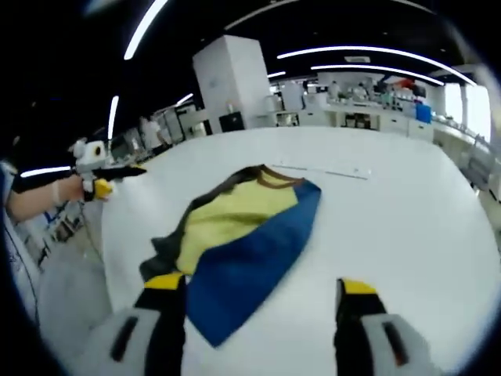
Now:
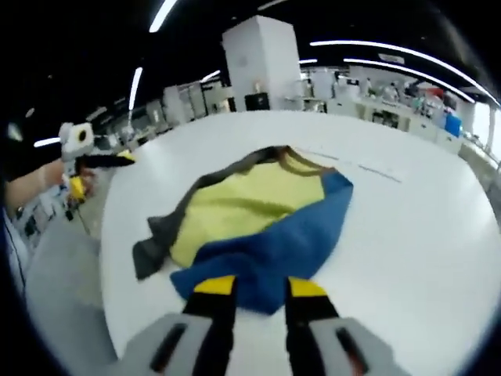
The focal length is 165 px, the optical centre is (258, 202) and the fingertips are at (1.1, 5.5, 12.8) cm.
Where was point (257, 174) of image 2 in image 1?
[239, 192]
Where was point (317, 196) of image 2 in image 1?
[291, 203]
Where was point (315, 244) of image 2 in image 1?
[290, 241]
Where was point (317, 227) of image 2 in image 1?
[291, 228]
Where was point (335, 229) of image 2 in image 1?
[306, 229]
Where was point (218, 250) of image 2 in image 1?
[212, 257]
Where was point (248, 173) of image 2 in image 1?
[232, 192]
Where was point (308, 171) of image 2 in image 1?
[282, 184]
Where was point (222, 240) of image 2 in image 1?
[216, 249]
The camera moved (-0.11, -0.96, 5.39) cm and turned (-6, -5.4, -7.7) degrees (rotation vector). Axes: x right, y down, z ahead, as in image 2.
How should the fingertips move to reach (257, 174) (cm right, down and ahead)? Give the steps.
Same point in image 1: (239, 192)
Lens distortion: small
With the camera's turn undone = (239, 192) rotated by (6, 5.4, 7.7) degrees = (257, 173)
Shift in y = 173 - 174 = -1 px, too small to triangulate
Depth ≈ 34.4 cm
Right of the camera = (x - centre x) × depth / focal length = (257 - 258) × 34.4 / 165 = -0.2 cm
Down from the camera = (y - centre y) × depth / focal length = (174 - 202) × 34.4 / 165 = -5.8 cm
From the fingertips = (right, down, depth) - fingertips = (-0.2, -5.8, 34.4) - (1.1, 5.5, 12.8) = (-1.3, -11.3, 21.6) cm
Is that point where the fingertips would close? no
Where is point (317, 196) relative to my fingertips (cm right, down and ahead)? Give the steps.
Same point in image 1: (291, 203)
Lens distortion: small
With the camera's turn undone = (291, 203) rotated by (6, 5.4, 7.7) degrees = (308, 191)
Shift in x = 308 - 317 = -9 px, too small to triangulate
Depth ≈ 25.9 cm
Right of the camera ≈ 9.7 cm
Down from the camera ≈ -1.0 cm
From the fingertips = (right, down, depth) - fingertips = (9.7, -1.0, 25.9) - (1.1, 5.5, 12.8) = (8.6, -6.5, 13.1) cm
Is that point where the fingertips would close? no
